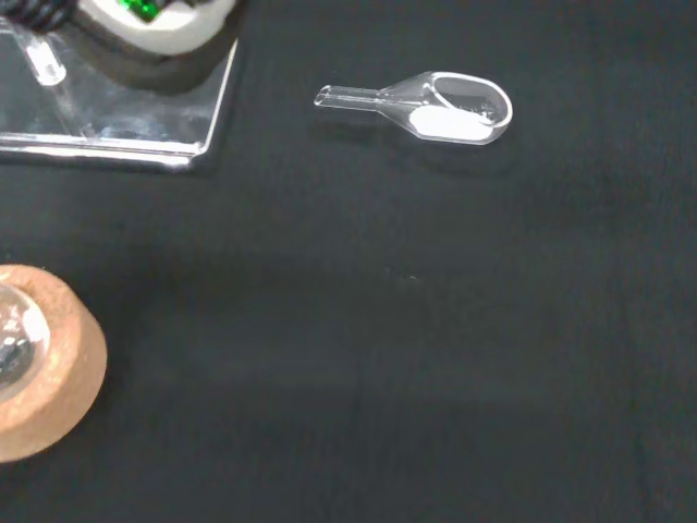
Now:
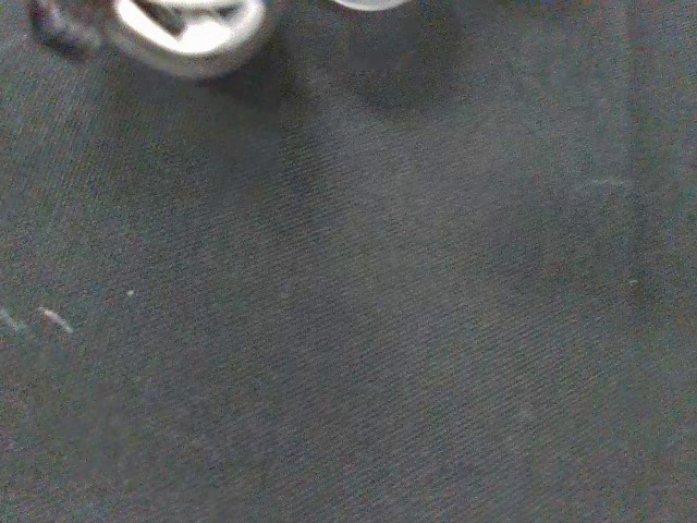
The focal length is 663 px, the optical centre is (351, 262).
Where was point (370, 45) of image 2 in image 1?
[497, 175]
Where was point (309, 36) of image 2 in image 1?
[474, 177]
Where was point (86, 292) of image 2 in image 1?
[421, 270]
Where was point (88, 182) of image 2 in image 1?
[413, 238]
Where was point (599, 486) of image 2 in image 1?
[607, 311]
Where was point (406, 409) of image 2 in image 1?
[532, 294]
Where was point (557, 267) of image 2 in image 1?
[582, 241]
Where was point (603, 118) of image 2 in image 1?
[596, 183]
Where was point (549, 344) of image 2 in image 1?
[582, 268]
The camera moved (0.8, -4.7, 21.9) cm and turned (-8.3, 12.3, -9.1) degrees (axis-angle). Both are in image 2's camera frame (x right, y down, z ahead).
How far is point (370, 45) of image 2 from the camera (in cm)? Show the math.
Match in image 1: (497, 175)
Lens distortion: small
Corrected for the turn = (497, 175) rotated by (8.3, -12.3, 9.1) degrees = (374, 92)
Shift in y = 92 − 45 = 47 px
Pixels from centre = 92 − 262 = -170 px
Depth = (focal length × move down − pixels from centre × move ahead) ÷ shift = (663 × (-4.7) − (-170) × 21.9) ÷ 47 = (-3116.1 − (-3723)) ÷ 47 = 606.9 ÷ 47 = 12.9 cm
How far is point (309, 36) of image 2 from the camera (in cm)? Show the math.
Match in image 1: (474, 177)
Lens distortion: small
Corrected for the turn = (474, 177) rotated by (8.3, -12.3, 9.1) degrees = (352, 89)
Shift in y = 89 − 36 = 53 px
Pixels from centre = 89 − 262 = -173 px
Depth = (focal length × move down − pixels from centre × move ahead) ÷ shift = (663 × (-4.7) − (-173) × 21.9) ÷ 53 = (-3116.1 − (-3788.7)) ÷ 53 = 672.6 ÷ 53 = 12.7 cm
